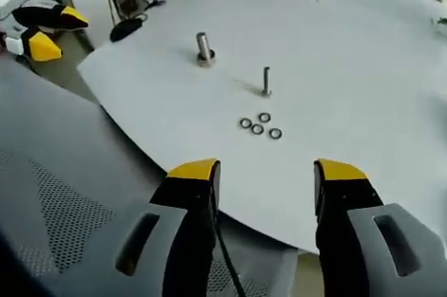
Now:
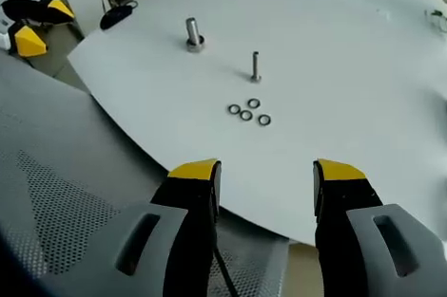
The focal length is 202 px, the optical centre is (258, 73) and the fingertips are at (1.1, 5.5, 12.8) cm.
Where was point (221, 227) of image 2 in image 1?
[229, 237]
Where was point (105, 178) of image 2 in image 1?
[113, 188]
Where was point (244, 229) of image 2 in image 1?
[253, 239]
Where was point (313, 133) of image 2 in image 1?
[322, 145]
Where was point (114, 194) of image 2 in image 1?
[121, 202]
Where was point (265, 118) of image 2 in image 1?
[277, 132]
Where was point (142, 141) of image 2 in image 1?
[152, 153]
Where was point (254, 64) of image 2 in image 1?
[265, 79]
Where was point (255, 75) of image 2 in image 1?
[266, 90]
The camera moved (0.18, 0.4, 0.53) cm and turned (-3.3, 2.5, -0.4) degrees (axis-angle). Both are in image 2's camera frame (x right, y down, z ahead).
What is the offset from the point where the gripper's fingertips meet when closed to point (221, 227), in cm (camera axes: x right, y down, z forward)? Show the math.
In image 1: (229, 237)
Lens distortion: too large to triangulate
Depth by eye ≈ 18.4 cm
Right of the camera ≈ -4.5 cm
Down from the camera ≈ 18.2 cm
Offset = (right, down, depth) − fingertips = (-4.5, 18.2, 18.4) − (1.1, 5.5, 12.8) = (-5.6, 12.7, 5.6) cm
Between the fingers? no
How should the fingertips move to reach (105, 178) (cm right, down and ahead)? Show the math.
In image 1: (113, 188)
Lens distortion: too large to triangulate
Depth by eye ≈ 20.1 cm
Right of the camera ≈ -22.7 cm
Down from the camera ≈ 15.5 cm
Offset = (right, down, depth) − fingertips = (-22.7, 15.5, 20.1) − (1.1, 5.5, 12.8) = (-23.8, 10.0, 7.3) cm
Between the fingers? no
